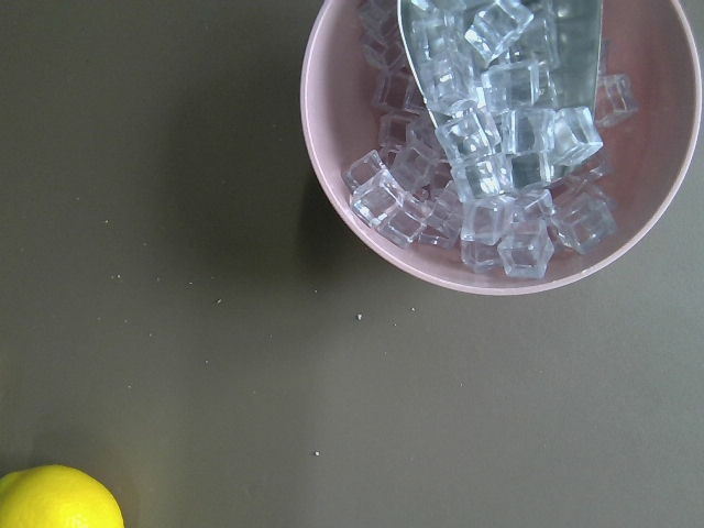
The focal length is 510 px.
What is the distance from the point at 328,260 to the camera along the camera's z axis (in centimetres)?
35.8

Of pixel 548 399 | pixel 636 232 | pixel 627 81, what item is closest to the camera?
pixel 636 232

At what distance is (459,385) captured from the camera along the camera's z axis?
1.163 feet

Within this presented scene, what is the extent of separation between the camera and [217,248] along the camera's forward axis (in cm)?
36.0

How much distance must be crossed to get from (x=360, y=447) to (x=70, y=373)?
0.213 m

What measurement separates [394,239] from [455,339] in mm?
105

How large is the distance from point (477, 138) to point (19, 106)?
32.4 centimetres

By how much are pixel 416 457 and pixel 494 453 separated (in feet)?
0.178

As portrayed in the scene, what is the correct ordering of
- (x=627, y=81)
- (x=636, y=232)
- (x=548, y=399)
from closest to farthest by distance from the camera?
(x=636, y=232) → (x=627, y=81) → (x=548, y=399)

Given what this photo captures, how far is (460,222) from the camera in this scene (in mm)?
289

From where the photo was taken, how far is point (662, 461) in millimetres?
349

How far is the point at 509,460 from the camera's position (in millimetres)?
353

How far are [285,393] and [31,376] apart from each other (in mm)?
184

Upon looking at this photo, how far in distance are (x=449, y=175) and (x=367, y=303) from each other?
0.110m

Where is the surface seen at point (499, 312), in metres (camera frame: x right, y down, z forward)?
(0.102, 0.035, 0.354)

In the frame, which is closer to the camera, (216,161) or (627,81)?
(627,81)

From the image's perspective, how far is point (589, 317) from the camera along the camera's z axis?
35.1cm

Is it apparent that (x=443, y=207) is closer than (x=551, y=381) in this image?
Yes

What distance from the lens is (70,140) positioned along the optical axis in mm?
363

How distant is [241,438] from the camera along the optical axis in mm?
359

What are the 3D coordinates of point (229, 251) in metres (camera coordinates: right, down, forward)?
(-0.088, -0.008, 0.360)

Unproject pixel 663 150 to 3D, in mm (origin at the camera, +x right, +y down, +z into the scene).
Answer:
(165, -60, 270)

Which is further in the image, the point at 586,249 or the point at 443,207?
the point at 443,207
